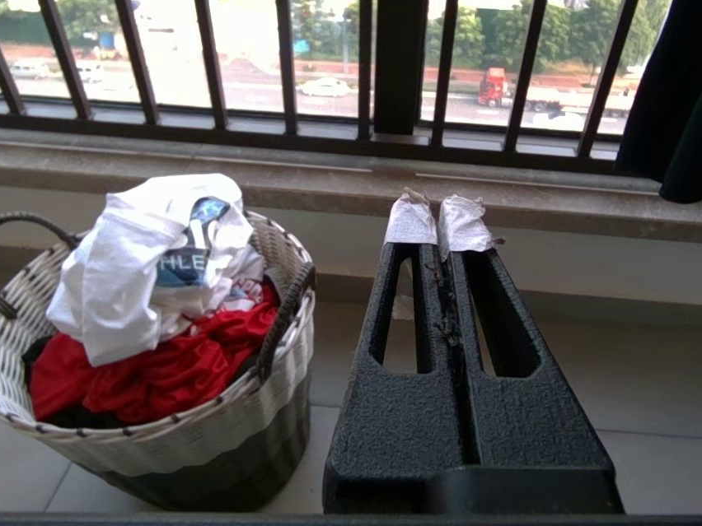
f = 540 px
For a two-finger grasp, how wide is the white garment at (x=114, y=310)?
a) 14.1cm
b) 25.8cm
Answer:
a) 14.1cm
